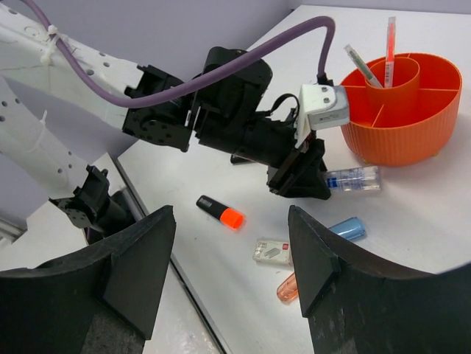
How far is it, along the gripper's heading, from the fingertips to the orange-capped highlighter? 166 mm or so.
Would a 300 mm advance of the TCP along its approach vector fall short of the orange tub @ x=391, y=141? No.
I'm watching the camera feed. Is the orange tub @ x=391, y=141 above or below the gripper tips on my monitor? The orange tub @ x=391, y=141 appears above the gripper tips in the photo.
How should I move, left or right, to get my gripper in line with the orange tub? The answer is right.
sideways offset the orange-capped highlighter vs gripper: Best guess: 15 mm to the left.
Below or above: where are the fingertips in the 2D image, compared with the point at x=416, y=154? In the 2D image, the fingertips are below the point at x=416, y=154.
